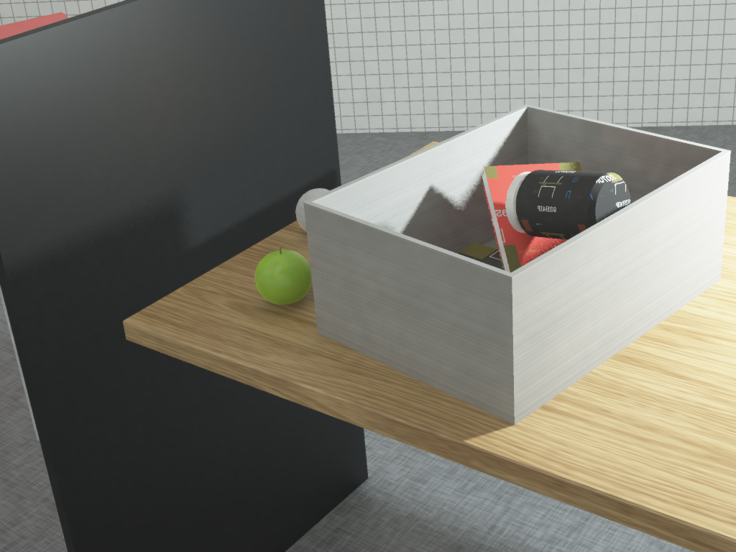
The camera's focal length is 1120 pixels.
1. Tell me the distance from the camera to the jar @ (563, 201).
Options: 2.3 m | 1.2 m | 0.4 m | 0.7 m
1.2 m
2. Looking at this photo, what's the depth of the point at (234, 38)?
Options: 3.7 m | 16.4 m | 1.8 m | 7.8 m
1.8 m
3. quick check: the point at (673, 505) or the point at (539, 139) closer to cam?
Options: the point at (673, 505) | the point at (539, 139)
the point at (673, 505)
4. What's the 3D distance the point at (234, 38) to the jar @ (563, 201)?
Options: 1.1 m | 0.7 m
0.7 m
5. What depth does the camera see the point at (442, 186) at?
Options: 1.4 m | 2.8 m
1.4 m
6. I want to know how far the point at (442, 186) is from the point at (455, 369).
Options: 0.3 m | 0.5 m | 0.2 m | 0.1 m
0.3 m
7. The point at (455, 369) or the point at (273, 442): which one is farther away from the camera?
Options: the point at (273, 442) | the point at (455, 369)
the point at (273, 442)
